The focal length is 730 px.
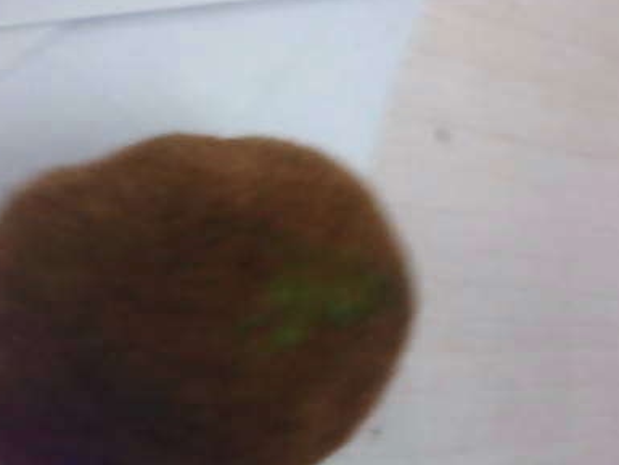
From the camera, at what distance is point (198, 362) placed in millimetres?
131

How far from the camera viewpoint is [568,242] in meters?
0.179

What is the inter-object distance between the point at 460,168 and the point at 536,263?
3.0 cm

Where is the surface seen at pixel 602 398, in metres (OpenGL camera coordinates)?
(0.071, -0.040, -0.176)

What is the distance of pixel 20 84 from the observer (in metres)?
0.139

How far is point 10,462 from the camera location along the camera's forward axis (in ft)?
0.417

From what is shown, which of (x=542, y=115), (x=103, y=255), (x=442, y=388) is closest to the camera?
(x=103, y=255)

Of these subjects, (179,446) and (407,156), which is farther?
(407,156)

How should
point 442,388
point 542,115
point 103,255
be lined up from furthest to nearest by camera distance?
point 542,115 → point 442,388 → point 103,255

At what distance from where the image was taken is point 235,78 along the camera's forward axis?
0.154m

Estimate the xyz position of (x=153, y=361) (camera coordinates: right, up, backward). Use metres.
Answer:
(-0.028, -0.023, -0.129)

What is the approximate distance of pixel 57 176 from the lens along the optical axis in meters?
0.137

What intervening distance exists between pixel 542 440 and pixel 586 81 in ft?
0.299

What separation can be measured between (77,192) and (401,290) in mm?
71

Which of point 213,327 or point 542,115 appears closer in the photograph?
point 213,327

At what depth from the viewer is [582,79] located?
0.621ft

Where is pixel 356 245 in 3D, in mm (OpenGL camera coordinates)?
(10, -3, -156)

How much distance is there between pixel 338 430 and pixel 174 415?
3.7cm

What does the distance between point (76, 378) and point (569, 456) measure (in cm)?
11.3

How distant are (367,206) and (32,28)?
3.00 inches

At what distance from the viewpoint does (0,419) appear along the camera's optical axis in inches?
5.04

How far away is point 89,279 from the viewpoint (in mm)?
128
